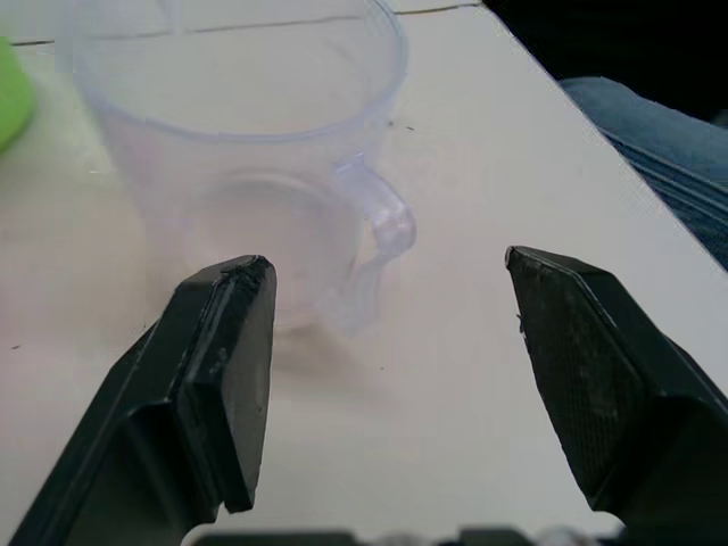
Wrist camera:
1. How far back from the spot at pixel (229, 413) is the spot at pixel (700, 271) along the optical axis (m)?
0.15 m
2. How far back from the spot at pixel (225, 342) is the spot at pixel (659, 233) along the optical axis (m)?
0.16 m
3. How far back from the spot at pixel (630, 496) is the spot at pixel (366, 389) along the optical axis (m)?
0.09 m
